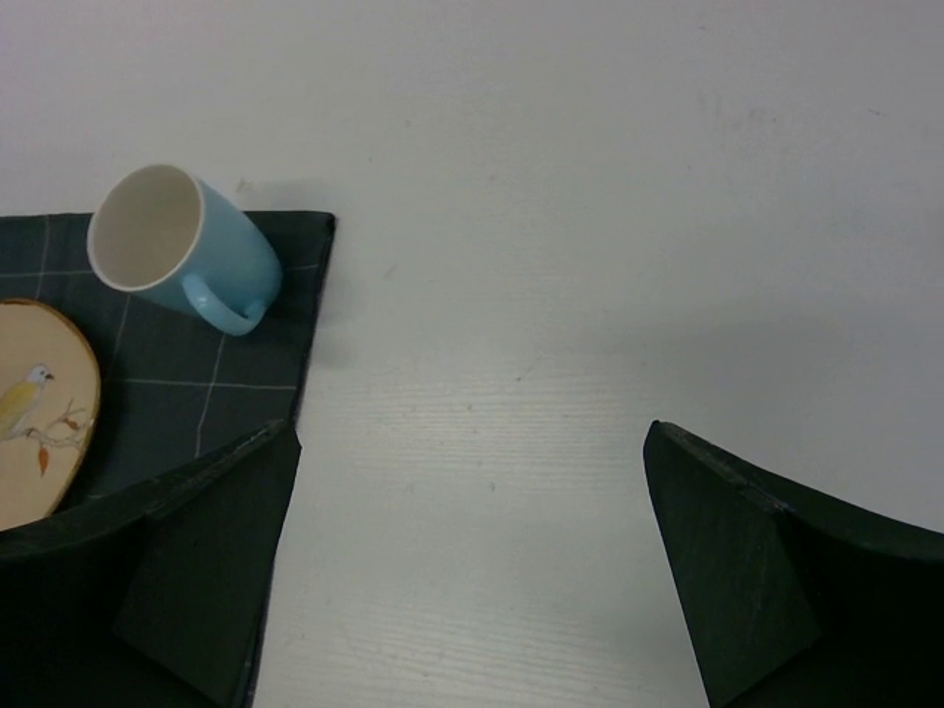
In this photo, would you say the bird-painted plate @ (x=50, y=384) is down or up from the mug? down
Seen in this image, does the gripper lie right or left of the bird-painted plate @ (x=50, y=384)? right
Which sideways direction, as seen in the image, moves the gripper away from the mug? right
